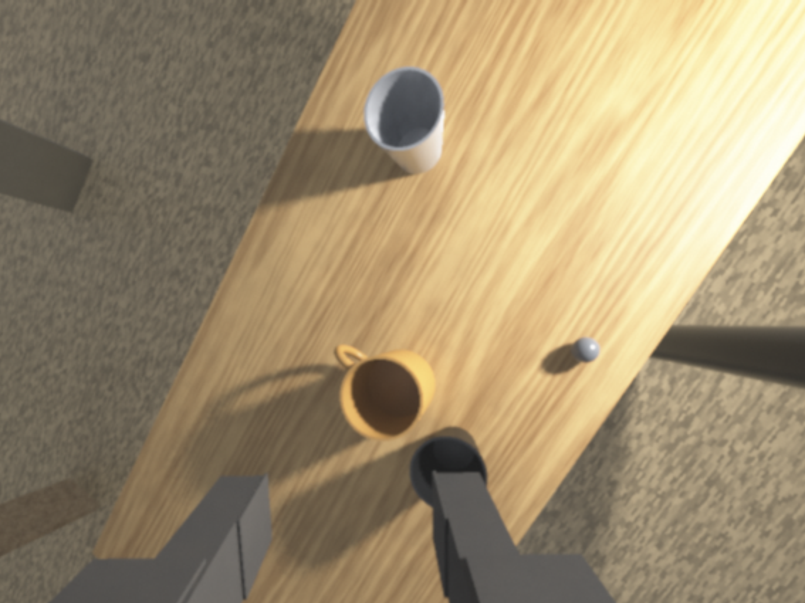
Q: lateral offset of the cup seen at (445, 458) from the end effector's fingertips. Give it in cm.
8.7 to the right

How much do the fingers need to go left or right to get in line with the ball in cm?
22.6 to the right

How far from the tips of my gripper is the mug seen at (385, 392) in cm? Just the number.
39.8

